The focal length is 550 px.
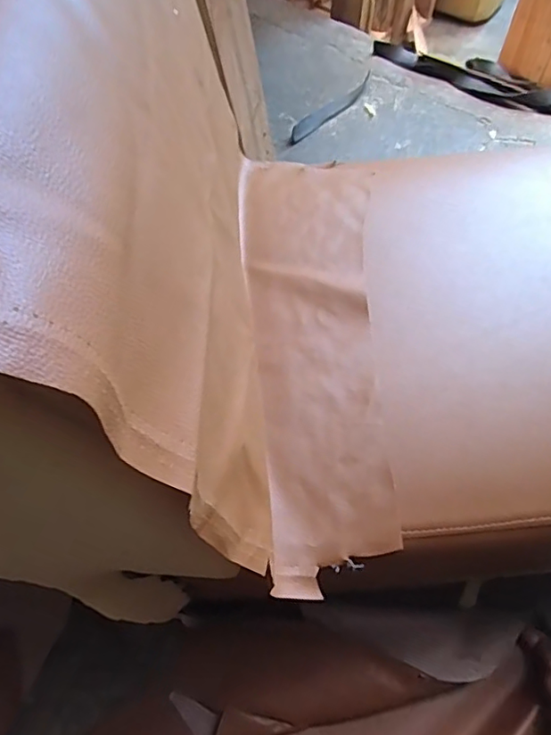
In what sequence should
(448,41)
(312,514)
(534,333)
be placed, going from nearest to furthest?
(312,514) < (534,333) < (448,41)

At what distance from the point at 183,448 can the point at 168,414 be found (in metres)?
0.014

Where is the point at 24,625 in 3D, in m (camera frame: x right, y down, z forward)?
(-0.256, 0.263, 0.559)

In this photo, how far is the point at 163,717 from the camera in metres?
0.511

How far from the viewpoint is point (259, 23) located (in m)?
1.129

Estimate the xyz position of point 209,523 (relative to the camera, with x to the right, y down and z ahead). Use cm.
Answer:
(-2.9, 6.8, 24.1)

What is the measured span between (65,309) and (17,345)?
18 mm

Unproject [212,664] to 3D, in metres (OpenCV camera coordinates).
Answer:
(-0.060, 0.285, 0.525)

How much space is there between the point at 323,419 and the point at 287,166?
0.829 feet

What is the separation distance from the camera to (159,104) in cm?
23.7

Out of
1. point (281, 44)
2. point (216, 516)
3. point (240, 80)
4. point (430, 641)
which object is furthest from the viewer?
point (281, 44)

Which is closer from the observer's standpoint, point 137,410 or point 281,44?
point 137,410

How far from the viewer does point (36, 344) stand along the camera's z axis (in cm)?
12.4

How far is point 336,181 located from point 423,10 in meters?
1.047

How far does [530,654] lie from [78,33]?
575mm

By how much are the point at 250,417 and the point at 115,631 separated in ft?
1.256

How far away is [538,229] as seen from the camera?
43.1 centimetres

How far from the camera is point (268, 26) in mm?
1075

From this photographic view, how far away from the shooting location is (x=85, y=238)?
0.150 m

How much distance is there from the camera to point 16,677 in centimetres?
53.8

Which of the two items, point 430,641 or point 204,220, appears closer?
point 204,220

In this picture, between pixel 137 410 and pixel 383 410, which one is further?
pixel 383 410

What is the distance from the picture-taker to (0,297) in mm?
122
